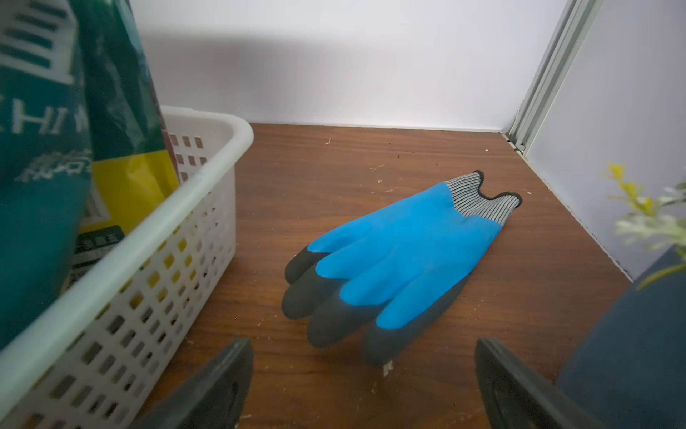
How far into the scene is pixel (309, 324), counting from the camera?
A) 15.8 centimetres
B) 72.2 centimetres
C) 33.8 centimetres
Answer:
A)
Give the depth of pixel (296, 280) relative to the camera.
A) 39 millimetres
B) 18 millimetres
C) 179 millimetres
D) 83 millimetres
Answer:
C)
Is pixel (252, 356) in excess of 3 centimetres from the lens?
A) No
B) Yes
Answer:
B)
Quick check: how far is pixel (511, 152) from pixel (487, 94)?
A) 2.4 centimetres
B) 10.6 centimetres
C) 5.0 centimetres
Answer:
B)
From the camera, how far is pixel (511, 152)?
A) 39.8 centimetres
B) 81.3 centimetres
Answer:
A)
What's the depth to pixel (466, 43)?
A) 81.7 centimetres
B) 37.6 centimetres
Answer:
B)
